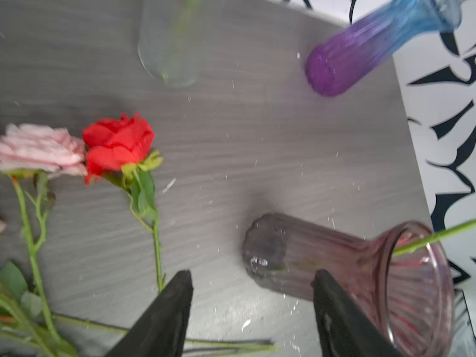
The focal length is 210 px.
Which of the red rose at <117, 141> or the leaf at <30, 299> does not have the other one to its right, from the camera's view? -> The red rose
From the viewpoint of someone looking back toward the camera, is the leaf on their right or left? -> Right
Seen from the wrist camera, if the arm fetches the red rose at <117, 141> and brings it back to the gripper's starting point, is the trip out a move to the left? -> Yes
